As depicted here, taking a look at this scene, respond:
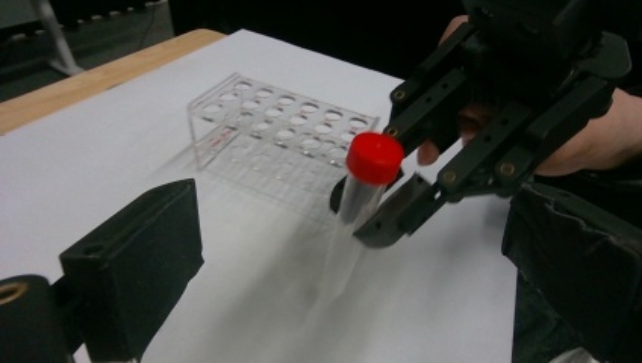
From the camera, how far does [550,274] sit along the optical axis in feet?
0.243

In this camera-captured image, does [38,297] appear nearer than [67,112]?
Yes

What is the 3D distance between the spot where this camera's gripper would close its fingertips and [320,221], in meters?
0.188

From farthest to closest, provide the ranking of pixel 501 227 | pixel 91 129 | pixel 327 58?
pixel 327 58 > pixel 91 129 > pixel 501 227

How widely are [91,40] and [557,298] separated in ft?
7.619

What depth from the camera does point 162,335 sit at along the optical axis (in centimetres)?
21.3

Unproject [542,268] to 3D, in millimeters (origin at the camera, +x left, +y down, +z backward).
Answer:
(-52, 20, -76)

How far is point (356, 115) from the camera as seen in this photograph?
30.3 cm

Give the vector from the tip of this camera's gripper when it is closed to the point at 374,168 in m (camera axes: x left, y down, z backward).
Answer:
(-0.010, -0.011, -0.011)

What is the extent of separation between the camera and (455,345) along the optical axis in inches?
9.04

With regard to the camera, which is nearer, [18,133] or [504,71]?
[504,71]

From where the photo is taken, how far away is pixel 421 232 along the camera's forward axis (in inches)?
11.91

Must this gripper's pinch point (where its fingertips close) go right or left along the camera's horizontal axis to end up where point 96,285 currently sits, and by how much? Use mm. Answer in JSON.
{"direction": "left", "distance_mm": 50}

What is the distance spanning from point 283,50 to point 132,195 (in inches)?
14.28

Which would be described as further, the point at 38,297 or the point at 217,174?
the point at 217,174

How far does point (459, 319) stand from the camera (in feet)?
0.802

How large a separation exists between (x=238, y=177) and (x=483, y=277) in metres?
0.239

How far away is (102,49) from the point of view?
5.707 feet

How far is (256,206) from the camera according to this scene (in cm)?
30.2

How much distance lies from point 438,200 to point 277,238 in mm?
166

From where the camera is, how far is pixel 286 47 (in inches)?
21.97

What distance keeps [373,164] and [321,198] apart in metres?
0.193

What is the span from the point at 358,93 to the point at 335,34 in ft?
2.260

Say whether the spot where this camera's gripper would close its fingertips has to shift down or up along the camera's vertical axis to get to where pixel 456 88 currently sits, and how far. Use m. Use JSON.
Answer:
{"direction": "up", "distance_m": 0.053}

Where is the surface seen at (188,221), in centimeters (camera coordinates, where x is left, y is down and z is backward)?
(3.3, 1.0, -8.3)

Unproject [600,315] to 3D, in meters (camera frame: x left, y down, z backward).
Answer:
(-0.054, 0.026, -0.062)

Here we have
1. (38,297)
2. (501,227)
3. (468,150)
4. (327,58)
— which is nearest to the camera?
(38,297)
